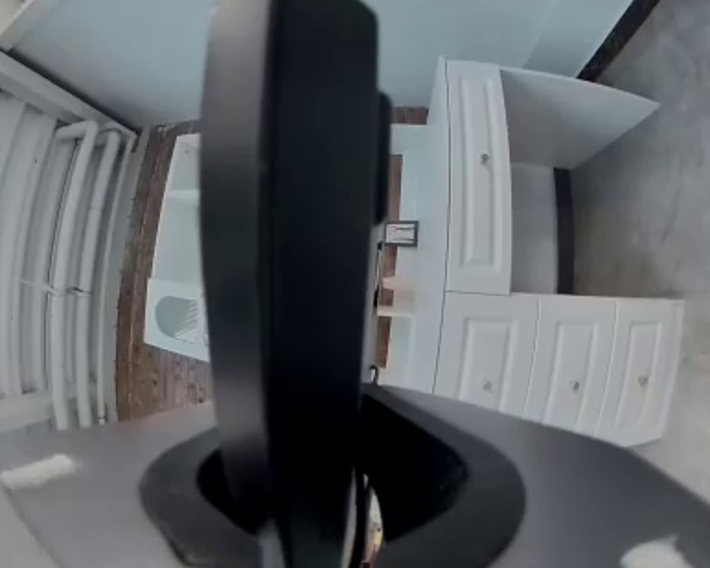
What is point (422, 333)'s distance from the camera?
764 mm

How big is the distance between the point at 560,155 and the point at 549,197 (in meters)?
0.198

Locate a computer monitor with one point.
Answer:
(291, 236)

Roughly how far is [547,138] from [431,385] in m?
0.953

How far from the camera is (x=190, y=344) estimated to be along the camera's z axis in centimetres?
103.3

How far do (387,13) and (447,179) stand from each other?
723 millimetres

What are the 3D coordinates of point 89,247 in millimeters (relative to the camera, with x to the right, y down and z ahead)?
(-1487, -166, 1177)

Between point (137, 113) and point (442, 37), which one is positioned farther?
point (137, 113)

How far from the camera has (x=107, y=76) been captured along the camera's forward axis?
0.907 meters

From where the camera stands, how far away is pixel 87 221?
45.58 inches

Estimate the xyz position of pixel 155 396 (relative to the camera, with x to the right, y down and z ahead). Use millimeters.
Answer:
(-1194, 714, 1430)

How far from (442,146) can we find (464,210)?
17.1 centimetres

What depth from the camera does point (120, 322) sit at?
145.4 cm

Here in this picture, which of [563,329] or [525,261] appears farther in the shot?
[525,261]

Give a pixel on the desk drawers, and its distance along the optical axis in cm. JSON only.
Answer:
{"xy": [558, 346], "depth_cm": 57.0}

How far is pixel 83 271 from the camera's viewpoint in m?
1.174

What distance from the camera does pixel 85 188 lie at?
3.825ft

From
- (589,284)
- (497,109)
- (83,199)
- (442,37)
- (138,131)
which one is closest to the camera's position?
(497,109)

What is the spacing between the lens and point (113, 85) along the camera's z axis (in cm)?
98.1
